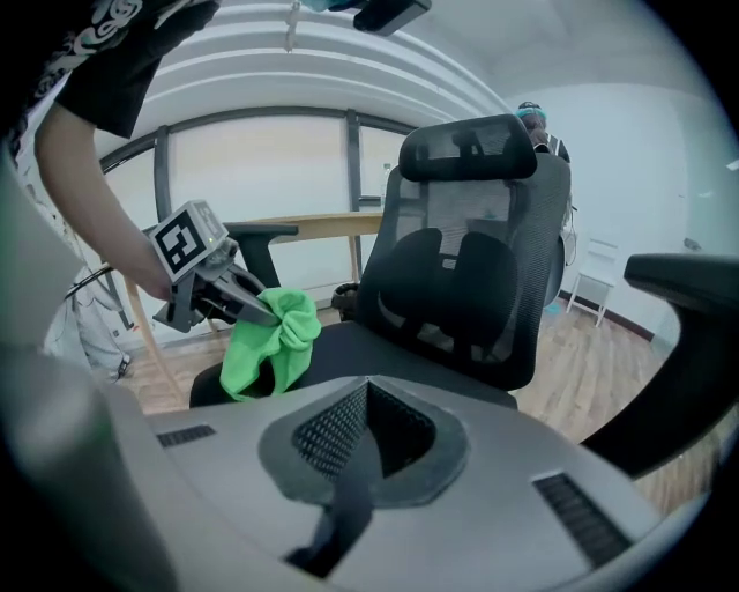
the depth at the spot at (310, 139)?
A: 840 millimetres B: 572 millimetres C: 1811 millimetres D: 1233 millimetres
D
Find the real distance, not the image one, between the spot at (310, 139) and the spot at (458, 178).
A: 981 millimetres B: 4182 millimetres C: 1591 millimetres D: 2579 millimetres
C
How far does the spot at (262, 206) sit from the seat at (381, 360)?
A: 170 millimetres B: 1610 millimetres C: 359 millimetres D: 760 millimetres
B
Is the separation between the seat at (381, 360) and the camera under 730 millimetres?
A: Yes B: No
A
